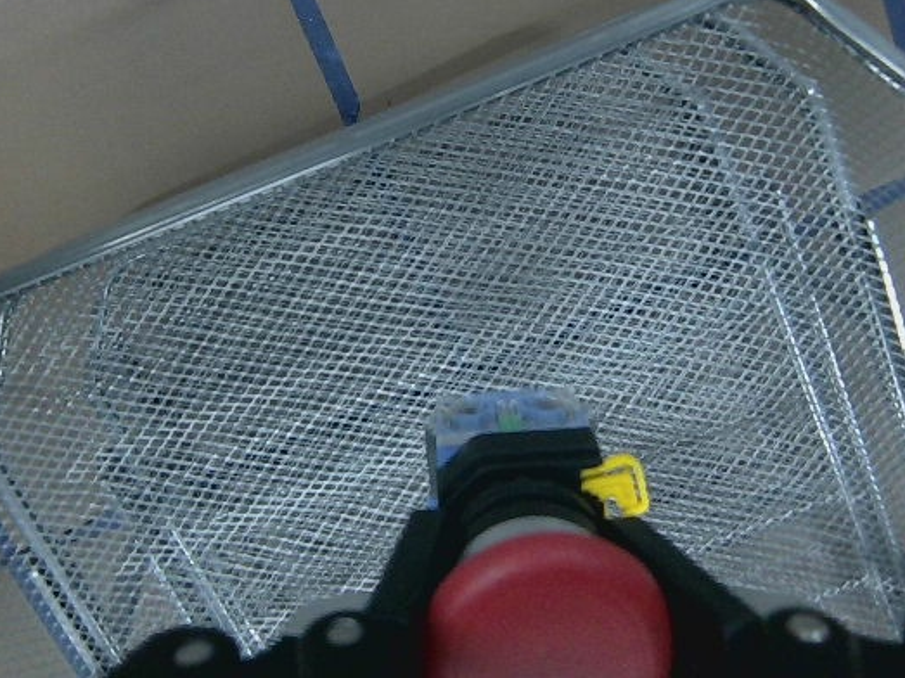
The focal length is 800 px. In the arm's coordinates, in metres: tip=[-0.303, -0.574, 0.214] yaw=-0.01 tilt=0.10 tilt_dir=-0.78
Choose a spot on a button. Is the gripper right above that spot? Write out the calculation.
Button: at (549, 609)
Going straight down, the gripper lands at: (526, 552)
Error right in the image ≈ -0.001 m
Error up in the image ≈ 0.010 m, after correcting for the viewing angle (in raw pixels, the point is below the landing spot)
Image right, in the arm's axes = (cos(yaw), sin(yaw)) = (cos(-0.01), sin(-0.01)) = (1.000, -0.010)
Image up, in the arm's axes = (-sin(yaw), cos(yaw)) = (0.010, 1.000)
Move = error right · image right + error up · image up = -0.001 · (1.000, -0.010) + 0.010 · (0.010, 1.000) = (-0.001, 0.010) m
Goal = tip + move = (-0.303, -0.574) + (-0.001, 0.010) = (-0.304, -0.564) m
Length of the move = √((-0.001)² + 0.010²) = 0.010 m
Lined up (within 0.02 m)? 0.010 < 0.02, so yes
